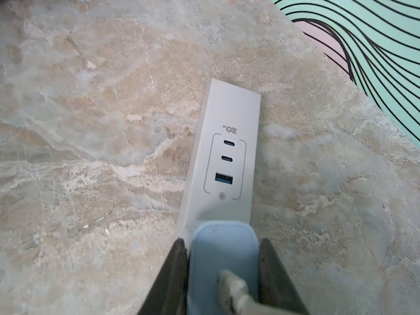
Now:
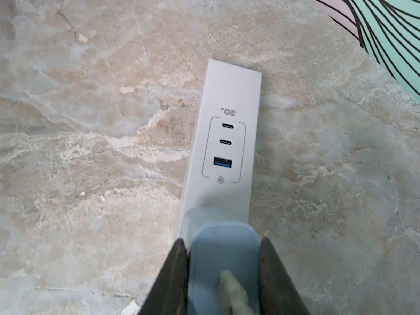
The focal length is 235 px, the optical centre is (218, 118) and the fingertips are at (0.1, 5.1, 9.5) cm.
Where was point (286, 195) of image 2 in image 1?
[290, 226]
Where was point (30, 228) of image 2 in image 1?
[27, 266]
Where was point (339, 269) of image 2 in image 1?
[343, 302]
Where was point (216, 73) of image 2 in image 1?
[218, 92]
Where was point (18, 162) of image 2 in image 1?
[18, 192]
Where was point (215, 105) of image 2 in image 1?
[217, 122]
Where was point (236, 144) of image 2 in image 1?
[236, 161]
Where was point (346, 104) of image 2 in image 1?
[342, 135]
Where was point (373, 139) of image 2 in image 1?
[368, 169]
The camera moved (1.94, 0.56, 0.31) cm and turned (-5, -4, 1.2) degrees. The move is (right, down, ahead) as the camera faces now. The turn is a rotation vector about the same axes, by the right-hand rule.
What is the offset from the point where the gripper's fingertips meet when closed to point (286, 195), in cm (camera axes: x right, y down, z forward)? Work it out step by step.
Match in image 1: (290, 226)
Lens distortion: small
Corrected for the turn = (290, 226) rotated by (5, 4, -1.2) degrees = (307, 203)
Shift in x = 307 - 286 = 21 px
Pixels from centre = 307 - 218 = 89 px
Depth = (focal length · move right - pixels from centre · move ahead) / shift = (235 · 1.94 - 89 · 0.31) / 21 = (455.9 - 27.59) / 21 = 428.31 / 21 = 20.4 cm
Right of the camera ≈ 6.0 cm
Down from the camera ≈ 6.3 cm
Offset = (right, down, depth) - fingertips = (6.0, 6.3, 20.4) - (0.1, 5.1, 9.5) = (5.9, 1.2, 10.9) cm
Between the fingers? no
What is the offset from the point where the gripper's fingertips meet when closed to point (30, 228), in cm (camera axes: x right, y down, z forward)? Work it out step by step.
Match in image 1: (27, 266)
Lens distortion: small
Corrected for the turn = (27, 266) rotated by (5, 4, -1.2) degrees = (64, 236)
Shift in x = 64 - 30 = 34 px
Pixels from centre = 64 - 218 = -154 px
Depth = (focal length · move right - pixels from centre · move ahead) / shift = (235 · 1.94 - (-154) · 0.31) / 34 = (455.9 - (-47.74)) / 34 = 503.64 / 34 = 14.8 cm
Right of the camera ≈ -11.9 cm
Down from the camera ≈ 6.5 cm
Offset = (right, down, depth) - fingertips = (-11.9, 6.5, 14.8) - (0.1, 5.1, 9.5) = (-12.0, 1.4, 5.3) cm
Between the fingers? no
